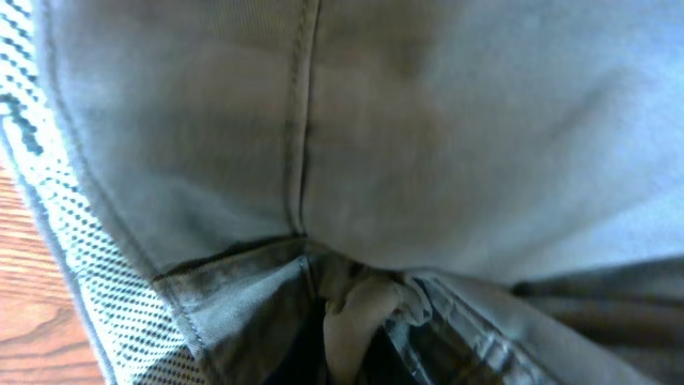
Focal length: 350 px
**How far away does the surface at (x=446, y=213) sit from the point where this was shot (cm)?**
Roughly 10.5cm.

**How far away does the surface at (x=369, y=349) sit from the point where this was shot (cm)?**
Roughly 6.6cm.

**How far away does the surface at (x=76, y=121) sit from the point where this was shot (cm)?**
Roughly 9.6cm.

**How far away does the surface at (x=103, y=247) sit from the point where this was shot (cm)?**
Roughly 10.5cm.

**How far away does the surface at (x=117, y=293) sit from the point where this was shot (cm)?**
Roughly 10.8cm.

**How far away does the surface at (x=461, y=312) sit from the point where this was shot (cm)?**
Roughly 11.6cm.

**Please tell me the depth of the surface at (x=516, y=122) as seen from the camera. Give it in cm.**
Roughly 9.7cm.

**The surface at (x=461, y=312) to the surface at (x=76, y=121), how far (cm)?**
Roughly 13.0cm.

